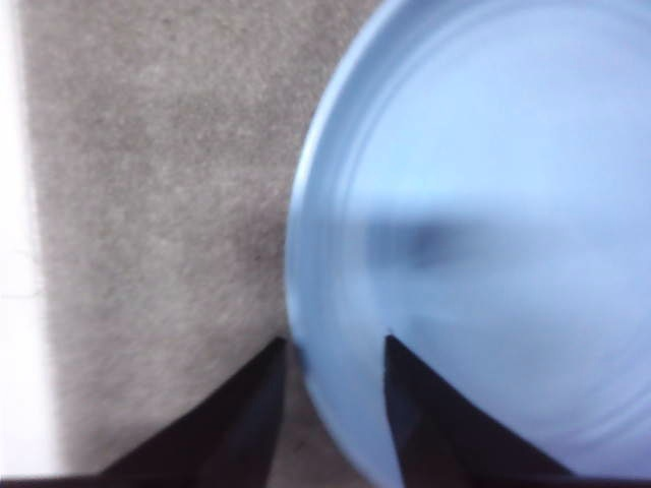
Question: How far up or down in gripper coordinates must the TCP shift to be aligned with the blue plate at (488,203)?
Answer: 3.0 cm up

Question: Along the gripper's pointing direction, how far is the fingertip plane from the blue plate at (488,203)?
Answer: 4.0 cm

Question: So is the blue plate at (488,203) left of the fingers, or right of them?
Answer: Right

